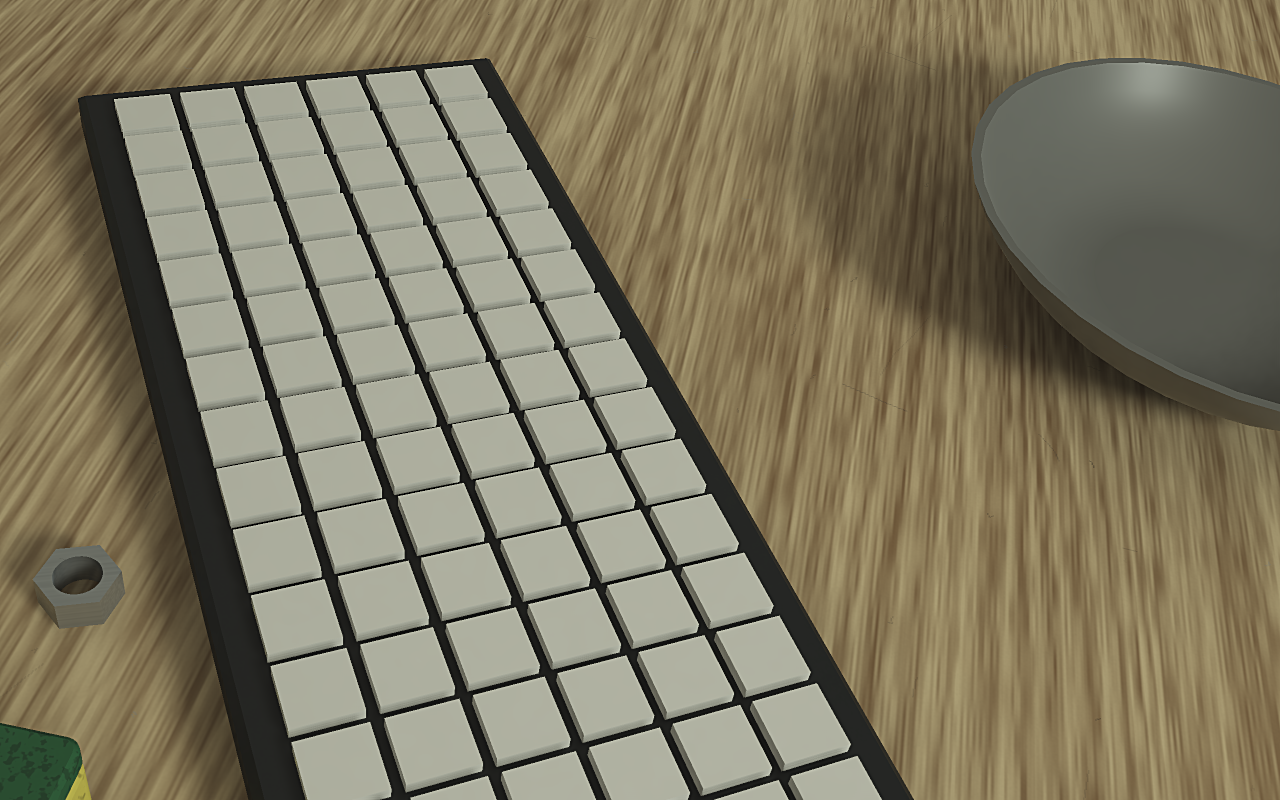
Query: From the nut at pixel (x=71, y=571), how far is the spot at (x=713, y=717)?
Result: 14.8 cm
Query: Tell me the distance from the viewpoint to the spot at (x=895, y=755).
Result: 33.2 cm
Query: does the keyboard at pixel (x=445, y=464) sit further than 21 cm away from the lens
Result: yes
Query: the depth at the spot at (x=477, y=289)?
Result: 39.7 cm
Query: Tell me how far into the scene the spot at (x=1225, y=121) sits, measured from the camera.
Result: 50.3 cm
